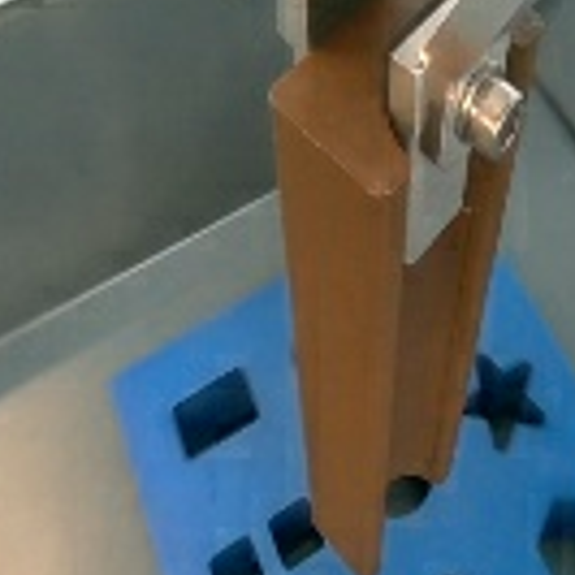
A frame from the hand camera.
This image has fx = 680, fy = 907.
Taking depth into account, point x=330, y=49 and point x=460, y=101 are 3.0 cm apart.
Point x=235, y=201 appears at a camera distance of 49.1 cm.
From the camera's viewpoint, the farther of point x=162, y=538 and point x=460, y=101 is point x=162, y=538.
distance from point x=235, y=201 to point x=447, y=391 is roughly 30.8 cm
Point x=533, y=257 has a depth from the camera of 44.7 cm.
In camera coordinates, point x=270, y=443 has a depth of 35.7 cm.
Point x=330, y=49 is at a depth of 12.9 cm.
